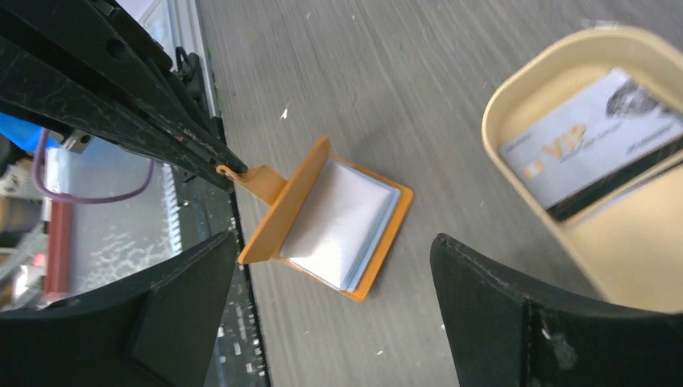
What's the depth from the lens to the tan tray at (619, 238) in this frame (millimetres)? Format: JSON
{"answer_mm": 210}
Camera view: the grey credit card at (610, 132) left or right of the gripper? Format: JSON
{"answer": "right"}
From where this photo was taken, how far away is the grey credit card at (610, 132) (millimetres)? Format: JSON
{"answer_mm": 215}
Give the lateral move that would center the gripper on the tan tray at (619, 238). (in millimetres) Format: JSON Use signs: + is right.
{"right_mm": 175}
